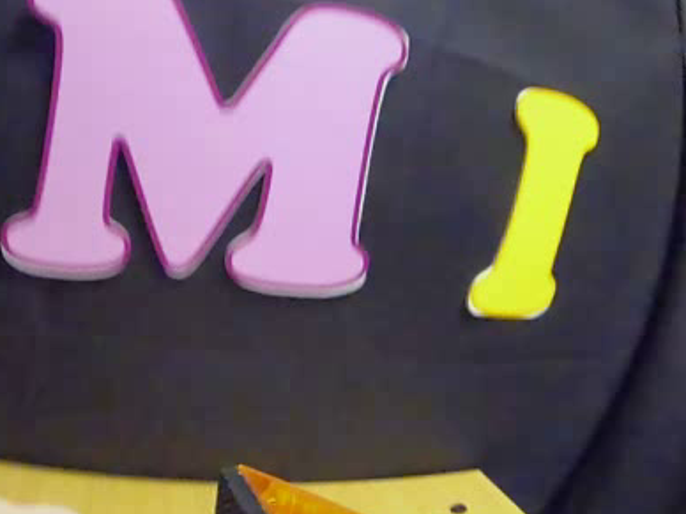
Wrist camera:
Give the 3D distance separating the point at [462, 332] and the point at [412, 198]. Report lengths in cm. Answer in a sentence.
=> Measured point to point, the point at [462, 332] and the point at [412, 198] are 21.1 cm apart.
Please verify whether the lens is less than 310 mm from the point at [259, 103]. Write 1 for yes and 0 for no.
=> 0
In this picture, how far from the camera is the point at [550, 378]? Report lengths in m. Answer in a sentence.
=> From the lens, the point at [550, 378] is about 0.813 m away.
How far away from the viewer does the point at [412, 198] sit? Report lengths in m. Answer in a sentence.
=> The point at [412, 198] lies at roughly 0.580 m from the camera.
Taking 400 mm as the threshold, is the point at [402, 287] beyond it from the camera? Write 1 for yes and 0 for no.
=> 1
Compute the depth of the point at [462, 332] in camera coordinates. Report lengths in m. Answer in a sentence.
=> The distance from the camera to the point at [462, 332] is 0.683 m.
